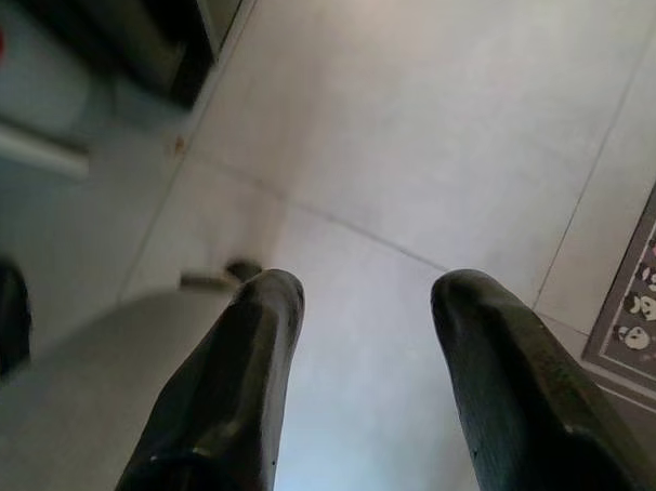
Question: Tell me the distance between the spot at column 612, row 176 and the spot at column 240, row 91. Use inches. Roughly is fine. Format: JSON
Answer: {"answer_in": 23}

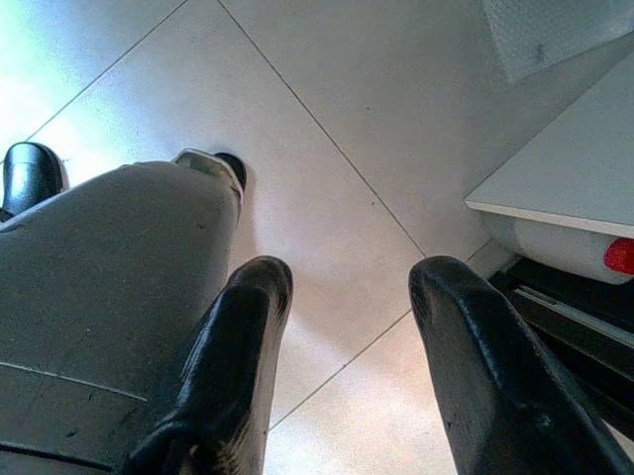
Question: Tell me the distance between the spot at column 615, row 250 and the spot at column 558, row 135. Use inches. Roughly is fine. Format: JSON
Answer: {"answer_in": 9}

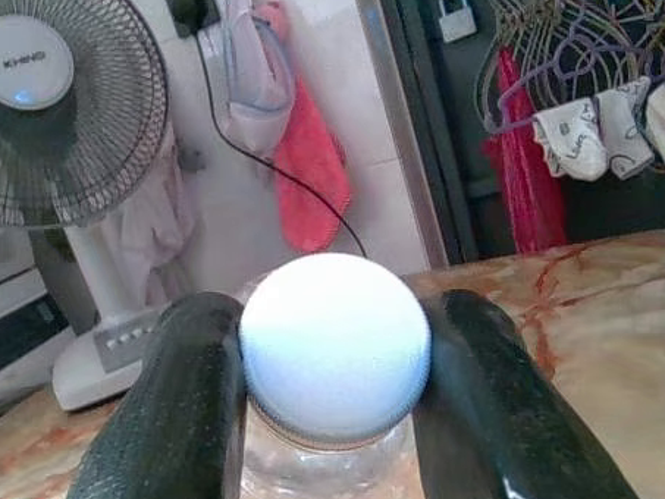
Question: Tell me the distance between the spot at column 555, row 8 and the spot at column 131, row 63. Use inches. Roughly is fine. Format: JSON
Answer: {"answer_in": 22}

